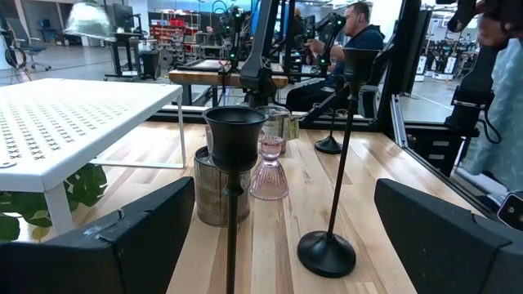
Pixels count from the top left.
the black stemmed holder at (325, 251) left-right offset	Right 2.4 in
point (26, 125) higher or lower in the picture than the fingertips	Higher
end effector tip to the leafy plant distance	12.1 in
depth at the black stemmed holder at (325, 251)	11.9 in
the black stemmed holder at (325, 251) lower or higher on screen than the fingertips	Lower
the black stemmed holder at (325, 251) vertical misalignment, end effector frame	Down 6.2 in
